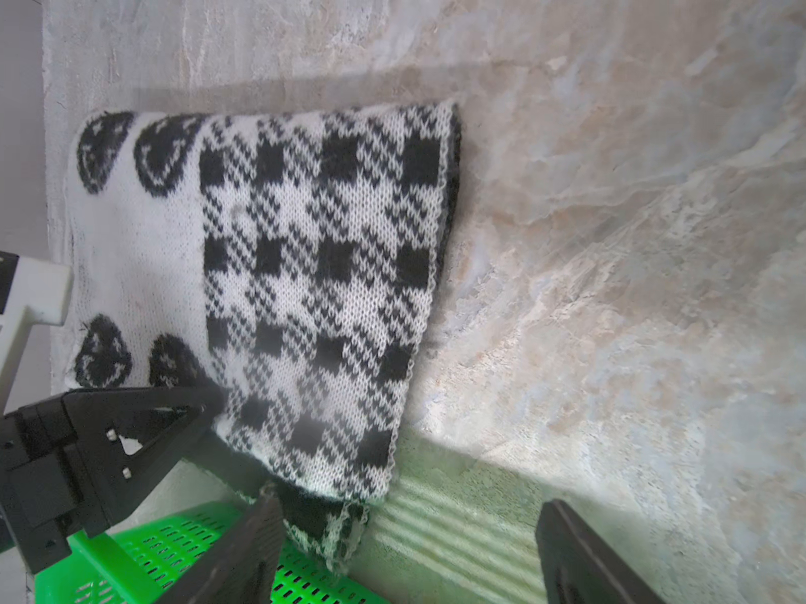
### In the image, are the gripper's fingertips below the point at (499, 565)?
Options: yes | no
no

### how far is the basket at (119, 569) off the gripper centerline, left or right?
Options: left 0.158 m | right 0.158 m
left 0.158 m

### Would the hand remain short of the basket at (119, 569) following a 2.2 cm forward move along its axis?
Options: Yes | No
Yes

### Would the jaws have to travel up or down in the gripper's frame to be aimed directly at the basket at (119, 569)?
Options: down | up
down

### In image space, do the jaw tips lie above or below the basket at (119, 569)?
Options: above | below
above

